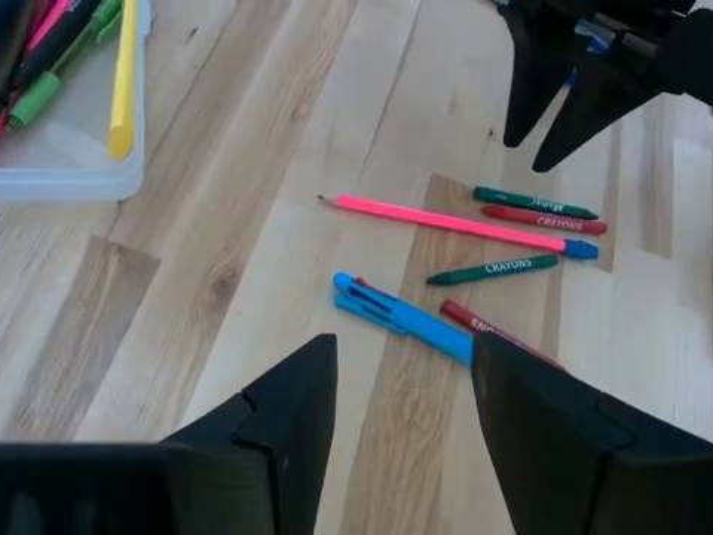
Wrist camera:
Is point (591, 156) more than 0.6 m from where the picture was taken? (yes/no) no
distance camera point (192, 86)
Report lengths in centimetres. 30.8 cm
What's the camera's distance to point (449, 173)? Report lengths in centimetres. 31.9 cm
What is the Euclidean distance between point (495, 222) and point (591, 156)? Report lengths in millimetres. 102 mm
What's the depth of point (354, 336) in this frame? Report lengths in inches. 10.5 in
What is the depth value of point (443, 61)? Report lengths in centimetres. 35.5 cm
